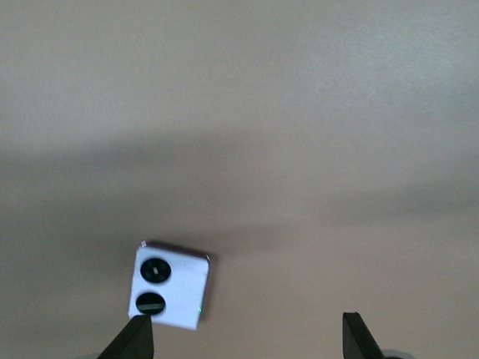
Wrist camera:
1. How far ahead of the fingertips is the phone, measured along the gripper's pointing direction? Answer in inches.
6.5 inches
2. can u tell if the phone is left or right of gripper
Left
